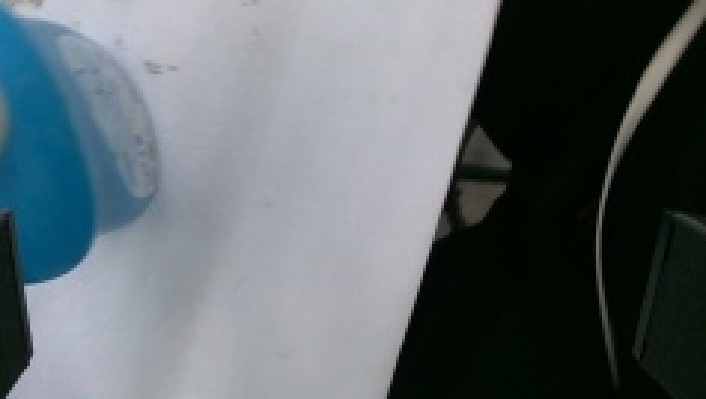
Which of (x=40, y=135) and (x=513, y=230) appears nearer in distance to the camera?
(x=40, y=135)

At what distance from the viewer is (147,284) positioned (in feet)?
1.088

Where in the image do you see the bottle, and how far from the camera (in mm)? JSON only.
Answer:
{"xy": [46, 144], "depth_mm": 162}

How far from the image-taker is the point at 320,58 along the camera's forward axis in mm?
337

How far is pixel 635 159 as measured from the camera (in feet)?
1.495

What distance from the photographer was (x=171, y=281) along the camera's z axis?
0.334 m

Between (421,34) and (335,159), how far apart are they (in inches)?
3.09

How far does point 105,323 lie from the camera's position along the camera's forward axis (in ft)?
1.081

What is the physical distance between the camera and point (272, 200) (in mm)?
340

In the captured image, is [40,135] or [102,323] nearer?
[40,135]

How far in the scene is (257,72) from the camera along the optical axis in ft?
1.089

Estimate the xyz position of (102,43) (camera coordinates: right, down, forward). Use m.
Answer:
(-0.127, -0.079, 0.316)

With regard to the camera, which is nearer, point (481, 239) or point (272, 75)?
point (272, 75)

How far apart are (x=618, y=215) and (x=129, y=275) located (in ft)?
1.062

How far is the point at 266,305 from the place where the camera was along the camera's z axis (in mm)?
345

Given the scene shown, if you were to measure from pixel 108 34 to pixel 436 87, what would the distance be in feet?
0.561

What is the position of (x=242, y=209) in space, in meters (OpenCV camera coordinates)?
(-0.059, 0.006, 0.337)

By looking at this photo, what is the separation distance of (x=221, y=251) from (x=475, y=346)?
9.10 inches
